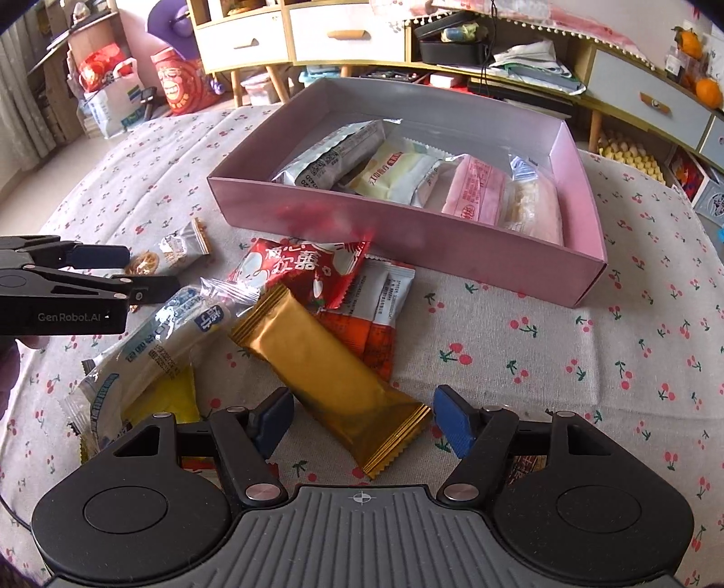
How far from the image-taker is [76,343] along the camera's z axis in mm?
183

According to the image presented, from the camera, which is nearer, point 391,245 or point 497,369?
point 497,369

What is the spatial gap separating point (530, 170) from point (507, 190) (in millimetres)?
38

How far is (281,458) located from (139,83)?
6.200 feet

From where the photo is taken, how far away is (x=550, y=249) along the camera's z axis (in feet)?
0.51

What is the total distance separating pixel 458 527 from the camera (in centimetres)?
4.7

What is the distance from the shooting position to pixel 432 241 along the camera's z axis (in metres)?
0.18

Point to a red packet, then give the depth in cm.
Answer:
(303,268), 17.5 cm

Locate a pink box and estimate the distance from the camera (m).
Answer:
[407,235], 0.185 m

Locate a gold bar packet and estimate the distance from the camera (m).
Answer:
(326, 375), 0.148 m

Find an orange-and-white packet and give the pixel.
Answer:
[378, 316]

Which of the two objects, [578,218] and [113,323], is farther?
[578,218]

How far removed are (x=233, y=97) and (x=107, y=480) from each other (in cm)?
155.2

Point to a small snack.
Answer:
[527, 466]

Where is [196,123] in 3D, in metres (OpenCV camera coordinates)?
(-0.221, -0.249, 0.356)

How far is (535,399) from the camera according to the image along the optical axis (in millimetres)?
155

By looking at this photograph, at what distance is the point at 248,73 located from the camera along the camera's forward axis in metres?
0.99

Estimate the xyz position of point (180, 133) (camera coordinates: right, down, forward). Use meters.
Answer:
(-0.238, -0.231, 0.347)

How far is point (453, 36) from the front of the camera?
0.66 metres

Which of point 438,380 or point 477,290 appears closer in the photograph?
point 438,380

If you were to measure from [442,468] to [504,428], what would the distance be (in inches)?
2.89

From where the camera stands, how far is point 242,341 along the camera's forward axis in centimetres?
16.4

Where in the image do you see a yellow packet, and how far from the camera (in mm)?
[163, 398], 146 mm
